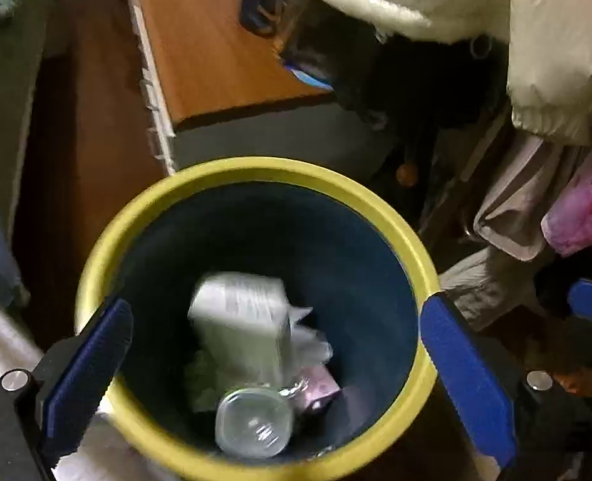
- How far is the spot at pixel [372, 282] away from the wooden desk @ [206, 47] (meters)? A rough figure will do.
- Around 0.51 meters.
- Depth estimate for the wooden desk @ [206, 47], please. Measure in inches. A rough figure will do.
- It's 23 inches away.
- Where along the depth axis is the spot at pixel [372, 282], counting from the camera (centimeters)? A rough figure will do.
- The spot at pixel [372, 282] sits about 31 centimeters away.
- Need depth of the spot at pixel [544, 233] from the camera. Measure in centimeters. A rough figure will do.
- It's roughly 26 centimeters from the lens.
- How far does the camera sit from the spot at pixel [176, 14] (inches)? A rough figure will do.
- Around 26 inches.
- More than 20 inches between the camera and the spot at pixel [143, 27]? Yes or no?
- yes
